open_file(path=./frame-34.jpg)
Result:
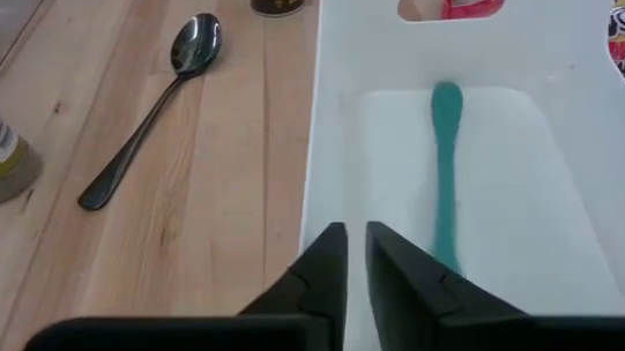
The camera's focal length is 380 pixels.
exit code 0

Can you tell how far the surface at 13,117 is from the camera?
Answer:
26.5 centimeters
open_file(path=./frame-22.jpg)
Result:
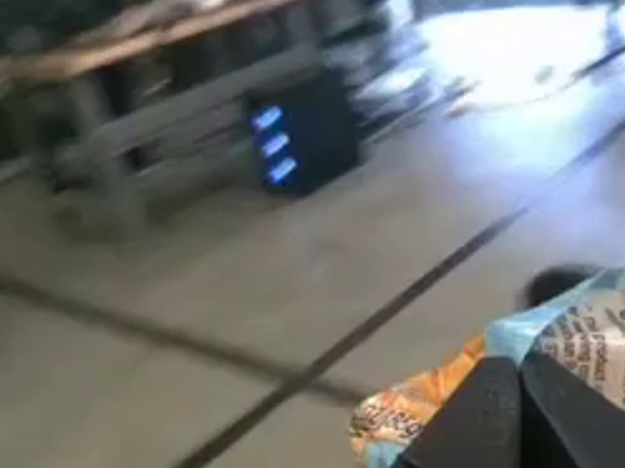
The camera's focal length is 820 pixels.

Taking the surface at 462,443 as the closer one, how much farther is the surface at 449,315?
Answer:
242.8 centimeters
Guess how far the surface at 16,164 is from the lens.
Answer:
480.8 centimeters
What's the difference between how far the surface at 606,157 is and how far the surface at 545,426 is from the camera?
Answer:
323.0 centimeters
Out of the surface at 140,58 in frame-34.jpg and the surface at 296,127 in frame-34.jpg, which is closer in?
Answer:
the surface at 296,127 in frame-34.jpg
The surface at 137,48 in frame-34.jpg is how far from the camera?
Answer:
30.8 centimeters
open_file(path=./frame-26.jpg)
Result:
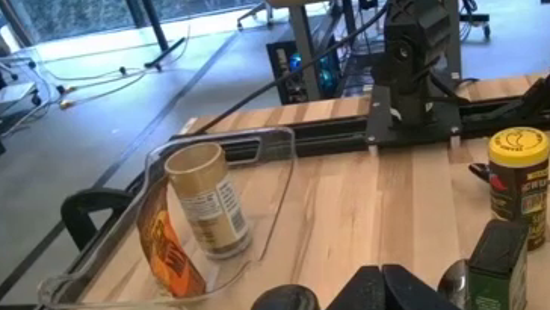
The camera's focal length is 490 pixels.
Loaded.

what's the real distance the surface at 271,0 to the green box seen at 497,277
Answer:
173.1 centimeters
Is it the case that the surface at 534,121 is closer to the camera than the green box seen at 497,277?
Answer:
no
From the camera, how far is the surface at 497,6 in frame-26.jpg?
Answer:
374.2 centimeters
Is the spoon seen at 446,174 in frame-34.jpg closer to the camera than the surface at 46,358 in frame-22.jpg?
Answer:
yes
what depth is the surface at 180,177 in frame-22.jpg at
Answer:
459.2 centimeters
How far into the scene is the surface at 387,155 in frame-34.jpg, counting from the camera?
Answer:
22.5 centimeters
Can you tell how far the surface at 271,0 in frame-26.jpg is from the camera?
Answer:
190.3 centimeters
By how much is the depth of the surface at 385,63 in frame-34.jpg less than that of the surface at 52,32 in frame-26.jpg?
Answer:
487.6 centimeters
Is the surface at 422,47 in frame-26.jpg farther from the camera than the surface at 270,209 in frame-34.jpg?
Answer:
yes
